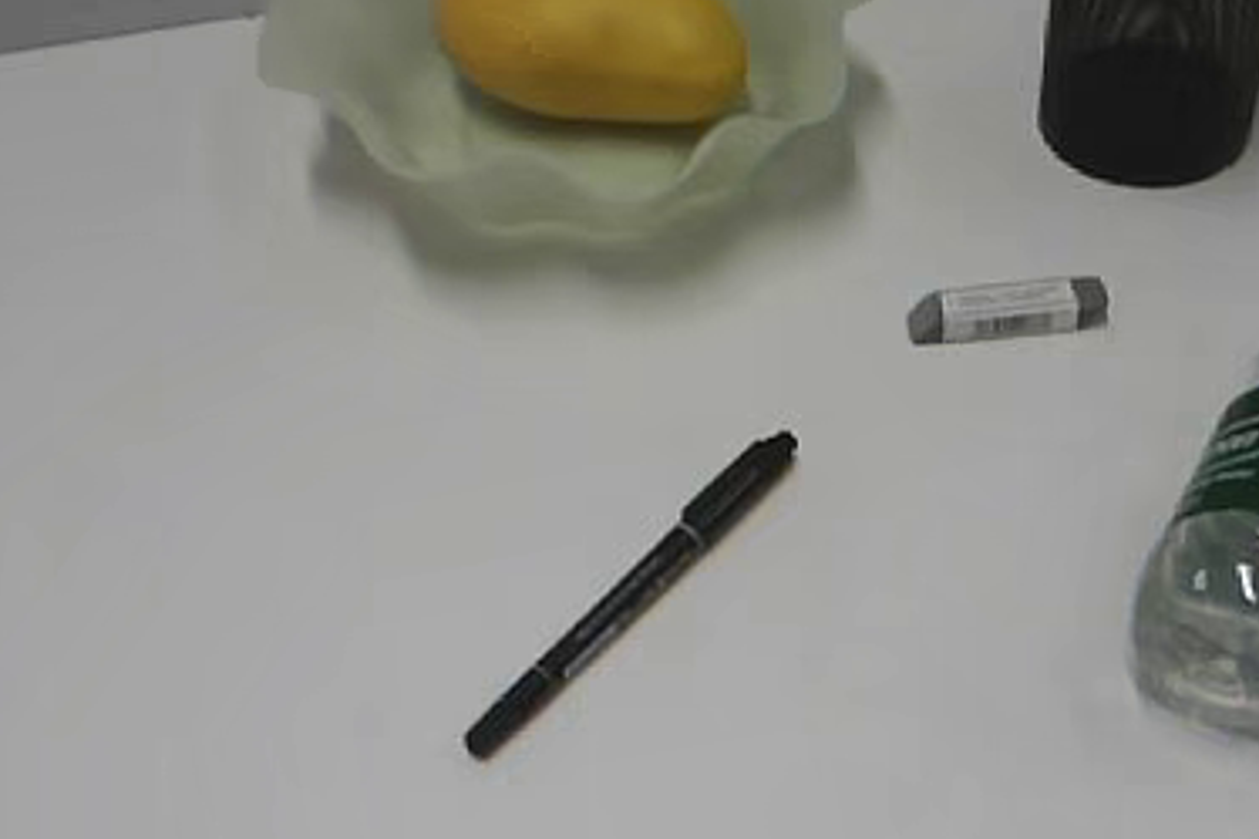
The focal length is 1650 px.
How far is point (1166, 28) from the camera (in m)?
0.55
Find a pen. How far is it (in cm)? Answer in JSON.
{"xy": [742, 483], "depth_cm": 49.7}
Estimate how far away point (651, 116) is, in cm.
60.1
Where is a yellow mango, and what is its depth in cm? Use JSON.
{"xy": [577, 28], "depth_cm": 58.3}
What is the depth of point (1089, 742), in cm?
44.8
